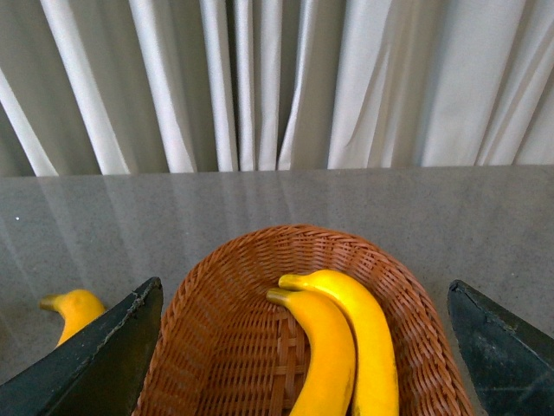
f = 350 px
front-most of pixel (413, 183), pixel (246, 310) - Pixel (246, 310).
pixel (29, 331) range from camera - 14.7 in.
pixel (215, 200) camera distance - 23.4 in.
nearest pick (pixel (424, 100), pixel (537, 395)) - Pixel (537, 395).
lens-to-pixel (469, 193) distance - 23.3 in.
pixel (29, 331) to pixel (246, 310) straight line - 9.4 in.
